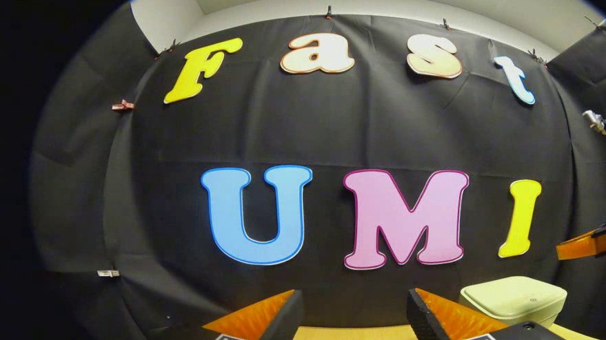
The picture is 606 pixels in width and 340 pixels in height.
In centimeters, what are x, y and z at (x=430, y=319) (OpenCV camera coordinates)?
(5.9, 8.4, 7.1)

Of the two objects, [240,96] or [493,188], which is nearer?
[493,188]

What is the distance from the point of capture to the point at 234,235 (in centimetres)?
61.4

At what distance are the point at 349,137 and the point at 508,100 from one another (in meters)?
0.618

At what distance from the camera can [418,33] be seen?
593 millimetres

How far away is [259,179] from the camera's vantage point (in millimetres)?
623

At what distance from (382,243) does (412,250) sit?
9.0 cm

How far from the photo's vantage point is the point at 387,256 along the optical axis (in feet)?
1.742

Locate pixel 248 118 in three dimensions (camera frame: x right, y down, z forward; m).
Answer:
(-0.173, -0.180, 0.655)

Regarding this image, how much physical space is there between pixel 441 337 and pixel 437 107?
67.6 cm

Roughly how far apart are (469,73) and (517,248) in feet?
2.364

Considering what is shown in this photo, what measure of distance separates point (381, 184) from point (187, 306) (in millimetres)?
892

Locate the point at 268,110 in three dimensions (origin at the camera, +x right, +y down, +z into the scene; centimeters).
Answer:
(-11.0, -20.5, 64.7)

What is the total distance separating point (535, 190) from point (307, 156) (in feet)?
2.607

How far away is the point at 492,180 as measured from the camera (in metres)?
0.485

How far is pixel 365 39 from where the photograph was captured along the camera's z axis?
2.061 feet

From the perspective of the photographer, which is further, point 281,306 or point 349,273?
point 349,273

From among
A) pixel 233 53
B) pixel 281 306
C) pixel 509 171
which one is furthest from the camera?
pixel 233 53

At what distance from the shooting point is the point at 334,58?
63.2 cm

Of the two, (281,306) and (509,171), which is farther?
(509,171)

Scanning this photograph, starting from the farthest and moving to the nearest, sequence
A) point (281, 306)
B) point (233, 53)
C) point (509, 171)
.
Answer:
1. point (233, 53)
2. point (509, 171)
3. point (281, 306)

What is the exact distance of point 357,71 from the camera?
0.611m

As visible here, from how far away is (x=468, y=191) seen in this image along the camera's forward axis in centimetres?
49.9
